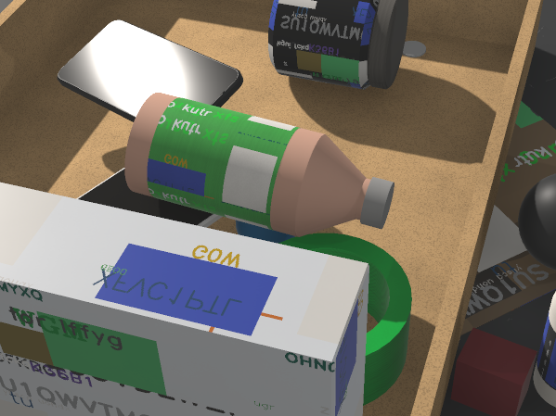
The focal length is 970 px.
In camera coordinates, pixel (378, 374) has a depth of 56.0 cm.
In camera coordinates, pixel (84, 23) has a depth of 87.6 cm.
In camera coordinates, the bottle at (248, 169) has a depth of 57.8 cm.
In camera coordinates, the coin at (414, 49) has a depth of 83.6 cm.
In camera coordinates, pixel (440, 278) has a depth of 64.5 cm.
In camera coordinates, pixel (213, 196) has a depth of 59.1 cm.
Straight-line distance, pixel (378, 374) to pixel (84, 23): 47.1 cm.
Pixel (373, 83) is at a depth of 76.8 cm.
